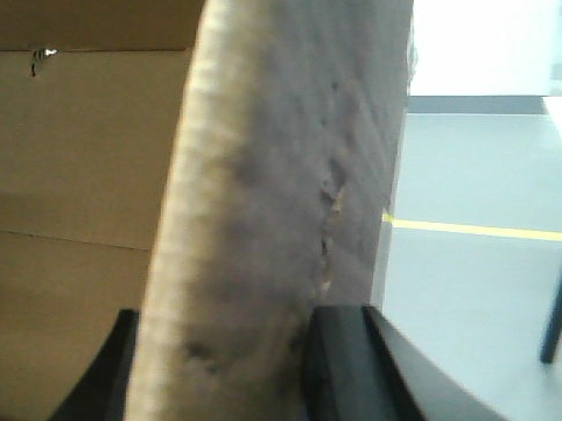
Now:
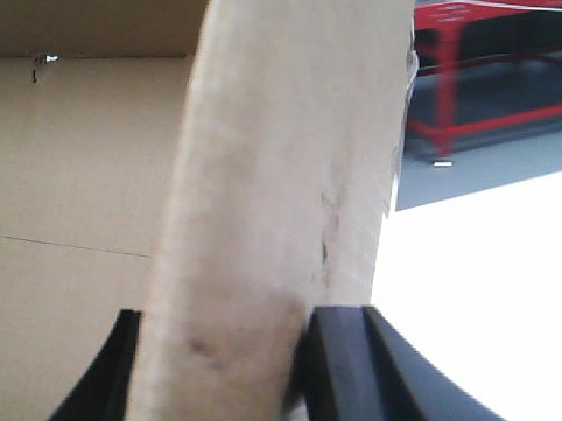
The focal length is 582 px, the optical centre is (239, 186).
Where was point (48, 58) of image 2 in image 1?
[47, 52]
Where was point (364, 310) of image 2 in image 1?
on the gripper
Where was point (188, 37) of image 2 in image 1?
[189, 36]
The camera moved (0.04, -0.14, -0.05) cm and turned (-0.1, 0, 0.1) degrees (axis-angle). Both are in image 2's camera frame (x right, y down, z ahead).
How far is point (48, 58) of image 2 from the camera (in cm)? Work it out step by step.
Same point in image 1: (47, 52)
Lens distortion: small
With the camera's turn undone = (47, 52) rotated by (0.1, 0, -0.1) degrees = (47, 51)
Shift in y = 51 - 58 = -7 px, too small to triangulate
Depth by eye ≈ 41.6 cm
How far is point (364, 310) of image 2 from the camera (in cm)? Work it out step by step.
Same point in image 1: it moves with the camera, so can't triangulate
Depth by eye ≈ 10.4 cm
